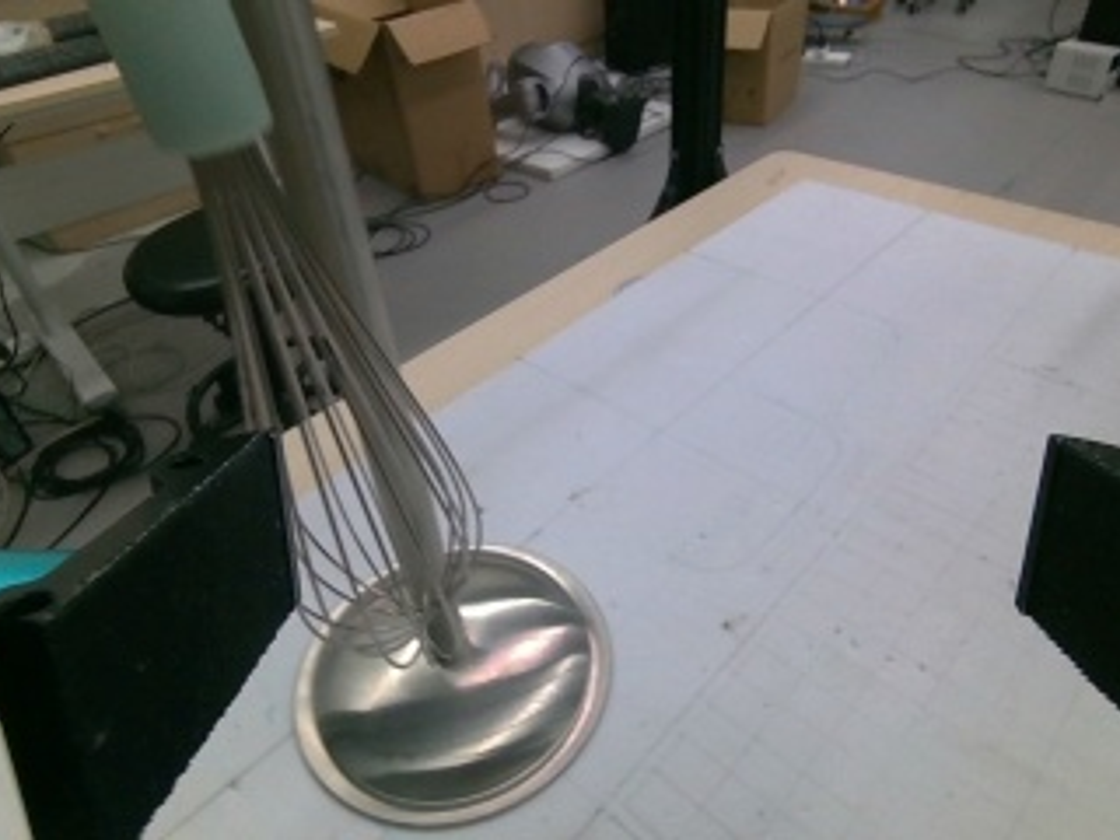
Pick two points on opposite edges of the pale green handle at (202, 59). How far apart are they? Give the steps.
Real size ≈ 2.3 cm
Endpoints: (130, 90), (244, 43)
Size in the image = √((244 - 130)² + (90 - 43)²) = 123 px
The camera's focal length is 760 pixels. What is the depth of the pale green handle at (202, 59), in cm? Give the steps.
Depth = focal length · real size / size in the image = 760 · 2.3 / 123 = 14.2 cm
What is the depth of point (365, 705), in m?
0.337
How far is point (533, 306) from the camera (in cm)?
60.7
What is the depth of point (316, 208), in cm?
20.1
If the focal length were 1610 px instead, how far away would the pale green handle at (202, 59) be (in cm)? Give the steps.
Depth = focal length · real size / size in the image = 1610 · 2.3 / 123 = 30.1 cm
